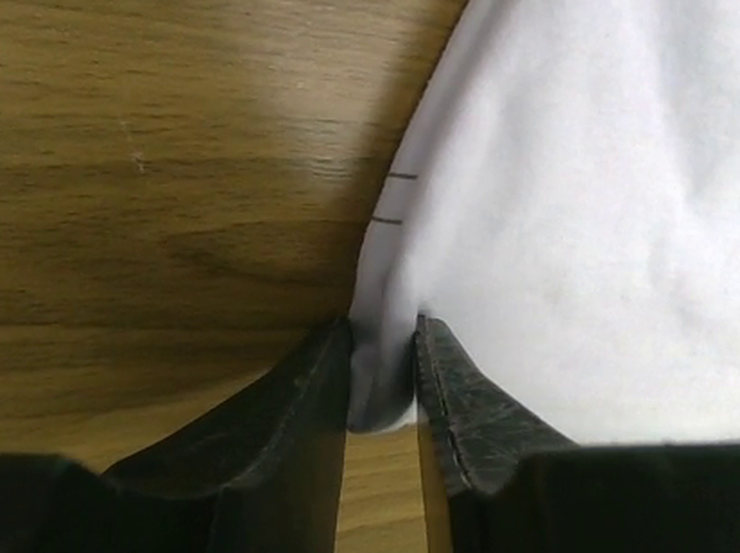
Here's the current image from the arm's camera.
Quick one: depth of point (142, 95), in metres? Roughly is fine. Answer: 0.11m
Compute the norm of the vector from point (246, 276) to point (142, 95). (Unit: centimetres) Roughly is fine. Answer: 4cm
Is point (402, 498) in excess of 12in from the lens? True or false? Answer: false
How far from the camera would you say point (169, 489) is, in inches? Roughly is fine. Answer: 3in
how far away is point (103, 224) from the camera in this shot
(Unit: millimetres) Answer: 120mm
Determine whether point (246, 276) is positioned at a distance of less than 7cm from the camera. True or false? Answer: false
